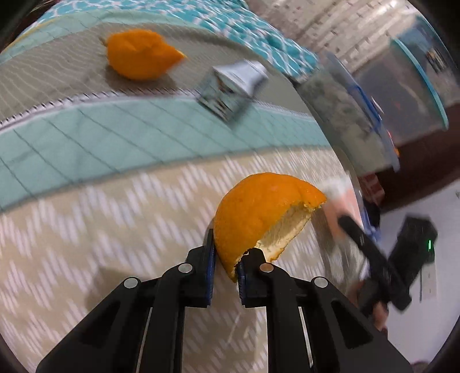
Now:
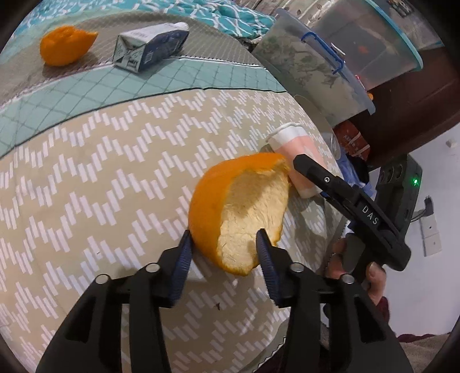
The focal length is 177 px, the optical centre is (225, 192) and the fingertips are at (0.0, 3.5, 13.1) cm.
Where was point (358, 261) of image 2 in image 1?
[370, 299]
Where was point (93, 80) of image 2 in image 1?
[179, 117]
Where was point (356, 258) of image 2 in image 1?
[369, 296]
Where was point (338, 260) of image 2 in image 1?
[355, 296]
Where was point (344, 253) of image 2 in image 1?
[361, 291]
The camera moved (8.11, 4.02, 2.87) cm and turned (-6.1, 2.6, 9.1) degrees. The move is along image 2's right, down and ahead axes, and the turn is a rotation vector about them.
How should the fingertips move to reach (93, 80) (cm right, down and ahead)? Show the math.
Match in image 1: (179, 117)
Lens distortion: too large to triangulate
Depth ≈ 12.7 cm
Right of the camera ≈ -15.0 cm
Down from the camera ≈ -12.8 cm
From the fingertips = (right, down, depth) − fingertips = (-15.0, -12.8, 12.7) − (0.0, 3.5, 13.1) = (-15.0, -16.3, -0.4) cm
Between the fingers? no
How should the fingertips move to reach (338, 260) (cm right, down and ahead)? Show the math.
Match in image 1: (355, 296)
Lens distortion: too large to triangulate
Depth ≈ 17.5 cm
Right of the camera ≈ 13.9 cm
Down from the camera ≈ 8.4 cm
From the fingertips = (right, down, depth) − fingertips = (13.9, 8.4, 17.5) − (0.0, 3.5, 13.1) = (13.9, 4.9, 4.4) cm
Between the fingers? no
